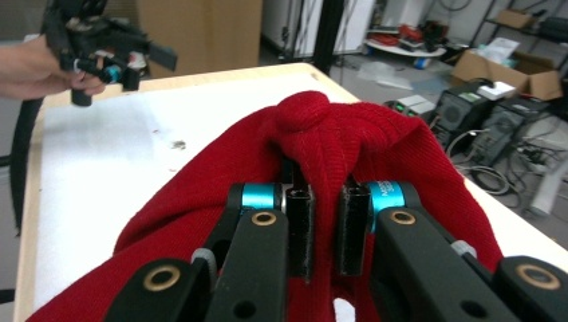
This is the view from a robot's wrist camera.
[INFO] camera-to-point at (397, 164) distance: 0.11 m
[INFO] camera-to-point at (216, 193) distance: 0.10 m
[INFO] camera-to-point at (547, 20) distance: 2.29 m
[INFO] camera-to-point at (565, 175) distance: 1.51 m
